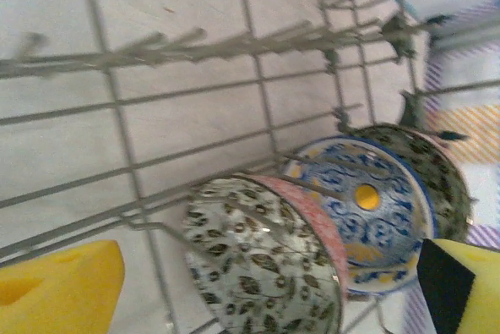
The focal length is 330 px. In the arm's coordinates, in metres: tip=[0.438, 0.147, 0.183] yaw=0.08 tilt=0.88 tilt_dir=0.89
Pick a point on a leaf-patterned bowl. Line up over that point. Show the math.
Leaf-patterned bowl: pixel (274, 275)
Going straight down, the gripper lands at: (112, 213)
Offset right in the picture ≈ 0.102 m
Offset up in the picture ≈ -0.047 m
Picture right, in the arm's axes = (cos(yaw), sin(yaw)) = (cos(0.08), sin(0.08)) = (0.997, 0.080)
Picture up, in the arm's axes = (-sin(yaw), cos(yaw)) = (-0.080, 0.997)
Move = offset right · picture right + offset up · picture up = 0.102 · (0.997, 0.080) + (-0.047) · (-0.080, 0.997) = (0.105, -0.039) m
Goal = tip + move = (0.438, 0.147) + (0.105, -0.039) = (0.543, 0.108) m
Length of the move = √(0.105² + (-0.039)²) = 0.112 m
Lined up already (within 0.02 m)? 0.112 ≥ 0.02, so no
